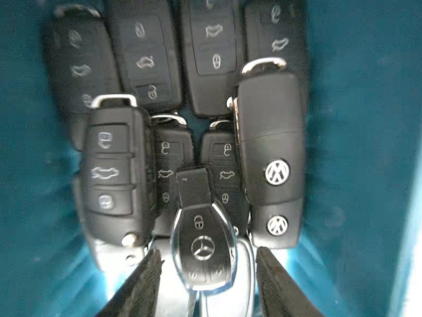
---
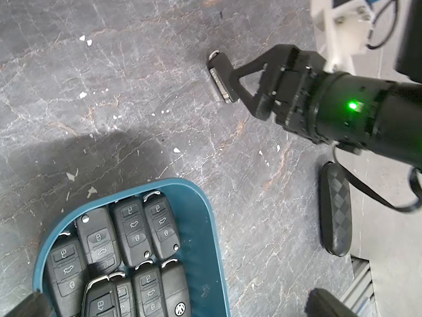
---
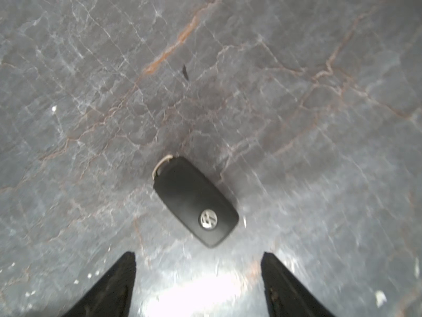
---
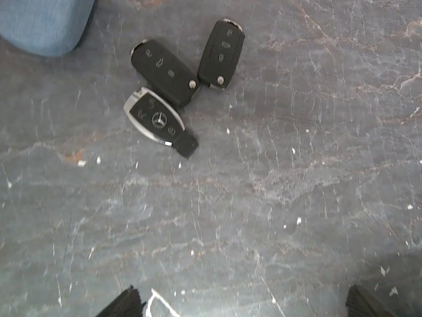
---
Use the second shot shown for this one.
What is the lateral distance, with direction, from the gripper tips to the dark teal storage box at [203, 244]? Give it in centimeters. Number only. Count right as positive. 2.8
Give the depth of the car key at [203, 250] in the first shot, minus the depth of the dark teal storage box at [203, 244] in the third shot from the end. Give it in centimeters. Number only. -19.1
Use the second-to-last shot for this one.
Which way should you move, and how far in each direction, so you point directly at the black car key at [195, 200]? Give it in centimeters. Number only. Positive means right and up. -0.5, 0.9
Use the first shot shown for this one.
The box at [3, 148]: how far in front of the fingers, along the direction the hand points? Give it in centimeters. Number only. 0.8
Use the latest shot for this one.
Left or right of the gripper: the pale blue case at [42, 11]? left
